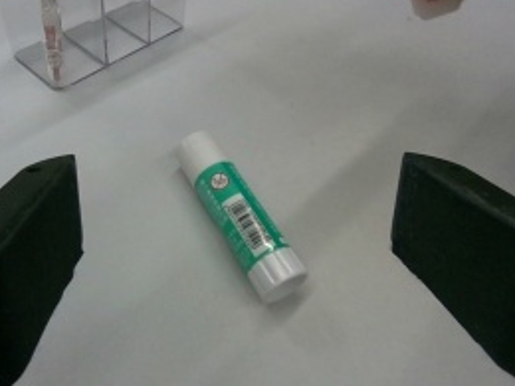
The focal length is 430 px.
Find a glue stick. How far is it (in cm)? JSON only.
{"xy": [272, 266], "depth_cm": 19.1}
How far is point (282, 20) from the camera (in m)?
0.38
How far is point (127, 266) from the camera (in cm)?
20.9
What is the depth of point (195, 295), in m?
0.20
